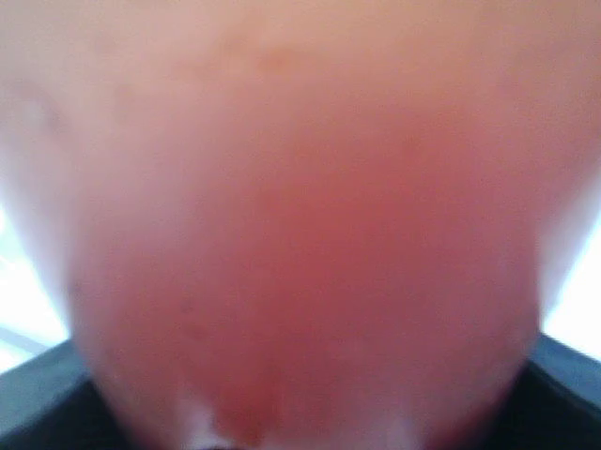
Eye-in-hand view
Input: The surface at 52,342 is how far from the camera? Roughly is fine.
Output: 21 cm
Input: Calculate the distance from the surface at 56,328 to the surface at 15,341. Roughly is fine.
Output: 2 cm
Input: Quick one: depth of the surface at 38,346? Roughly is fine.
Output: 21 cm
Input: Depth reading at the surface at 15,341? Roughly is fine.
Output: 21 cm
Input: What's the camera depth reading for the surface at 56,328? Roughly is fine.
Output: 21 cm
